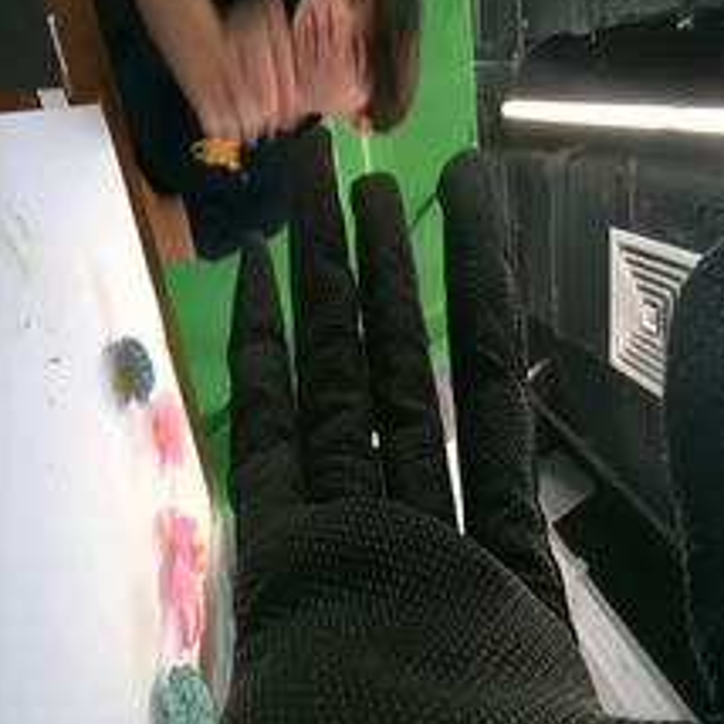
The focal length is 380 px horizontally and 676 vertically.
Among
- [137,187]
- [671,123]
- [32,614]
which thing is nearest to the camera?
[32,614]

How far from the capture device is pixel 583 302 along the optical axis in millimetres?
1674

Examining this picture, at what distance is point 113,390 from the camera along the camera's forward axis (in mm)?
303

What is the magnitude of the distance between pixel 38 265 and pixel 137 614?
14.9cm

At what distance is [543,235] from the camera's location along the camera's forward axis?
1.782 metres

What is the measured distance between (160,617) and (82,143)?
0.232 m

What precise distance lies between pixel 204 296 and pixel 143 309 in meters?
0.915

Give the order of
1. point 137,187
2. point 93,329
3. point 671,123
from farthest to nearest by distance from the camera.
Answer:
point 671,123 > point 137,187 > point 93,329

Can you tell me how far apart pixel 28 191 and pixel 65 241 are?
32mm

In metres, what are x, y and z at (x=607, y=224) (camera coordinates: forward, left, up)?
(1.499, -0.987, 0.310)

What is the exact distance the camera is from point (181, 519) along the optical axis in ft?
1.185

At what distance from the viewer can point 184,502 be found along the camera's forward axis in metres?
0.410

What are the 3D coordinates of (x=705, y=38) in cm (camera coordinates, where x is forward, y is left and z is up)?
(120.9, -112.7, 59.7)

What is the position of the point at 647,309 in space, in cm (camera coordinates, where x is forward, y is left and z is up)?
(142.1, -109.4, 11.3)

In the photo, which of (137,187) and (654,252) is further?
(654,252)

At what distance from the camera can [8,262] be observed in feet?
0.713

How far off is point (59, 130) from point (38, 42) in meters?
0.038

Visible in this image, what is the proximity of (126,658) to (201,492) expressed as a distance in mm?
208

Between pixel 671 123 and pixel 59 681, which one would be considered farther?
pixel 671 123

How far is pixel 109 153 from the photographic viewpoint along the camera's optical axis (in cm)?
37.6

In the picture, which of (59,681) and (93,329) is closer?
(59,681)

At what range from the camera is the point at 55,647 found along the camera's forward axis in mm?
204

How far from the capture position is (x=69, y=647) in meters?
0.212
